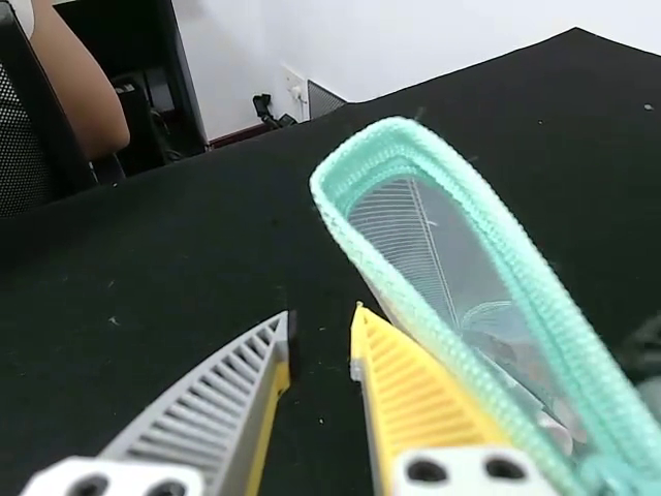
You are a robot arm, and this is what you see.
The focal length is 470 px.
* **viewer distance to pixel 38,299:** 35 cm
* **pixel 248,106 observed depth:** 203 cm
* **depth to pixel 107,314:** 33 cm
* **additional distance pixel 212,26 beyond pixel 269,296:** 145 cm
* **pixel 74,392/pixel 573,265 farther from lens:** pixel 573,265
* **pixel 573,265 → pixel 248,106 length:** 186 cm
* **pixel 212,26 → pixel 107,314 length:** 172 cm
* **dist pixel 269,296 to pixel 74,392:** 13 cm
